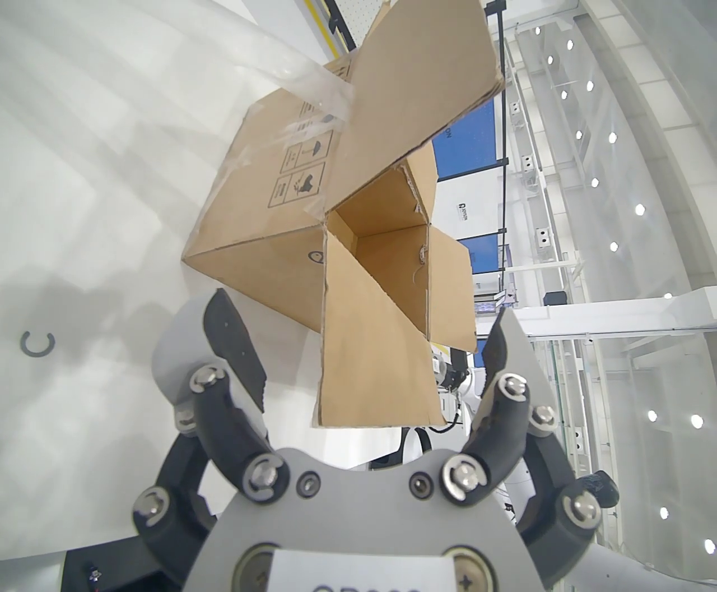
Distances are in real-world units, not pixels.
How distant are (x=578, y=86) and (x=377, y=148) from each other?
838.9cm

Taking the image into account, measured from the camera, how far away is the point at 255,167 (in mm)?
251

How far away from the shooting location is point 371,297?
216 millimetres

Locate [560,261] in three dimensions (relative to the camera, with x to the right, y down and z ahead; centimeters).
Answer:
(435.1, -77.0, 585.4)

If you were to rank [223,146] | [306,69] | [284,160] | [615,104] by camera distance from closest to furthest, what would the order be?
1. [306,69]
2. [284,160]
3. [223,146]
4. [615,104]

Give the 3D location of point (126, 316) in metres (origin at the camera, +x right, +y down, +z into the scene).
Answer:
(-0.189, 0.016, 0.203)

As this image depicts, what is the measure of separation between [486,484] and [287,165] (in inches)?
9.70

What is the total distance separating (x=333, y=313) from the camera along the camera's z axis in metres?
0.16

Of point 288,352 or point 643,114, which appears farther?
point 643,114

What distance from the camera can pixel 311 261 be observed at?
0.712 feet

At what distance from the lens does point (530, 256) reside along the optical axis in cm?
616.2

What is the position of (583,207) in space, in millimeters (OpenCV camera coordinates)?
(4903, -2008, 5818)

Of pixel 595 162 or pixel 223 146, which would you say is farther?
pixel 595 162

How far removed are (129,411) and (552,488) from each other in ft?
0.88

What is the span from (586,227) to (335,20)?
6.50 meters

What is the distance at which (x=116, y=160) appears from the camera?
0.20m

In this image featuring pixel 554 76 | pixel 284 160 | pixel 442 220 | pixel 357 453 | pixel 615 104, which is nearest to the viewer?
pixel 284 160

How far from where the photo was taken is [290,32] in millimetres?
1429

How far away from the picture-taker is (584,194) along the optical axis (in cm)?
583.4

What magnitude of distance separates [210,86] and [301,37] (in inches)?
71.34

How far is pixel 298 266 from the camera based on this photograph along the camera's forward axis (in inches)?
8.96

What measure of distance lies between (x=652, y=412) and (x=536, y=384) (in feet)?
24.67

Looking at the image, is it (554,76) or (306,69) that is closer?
(306,69)
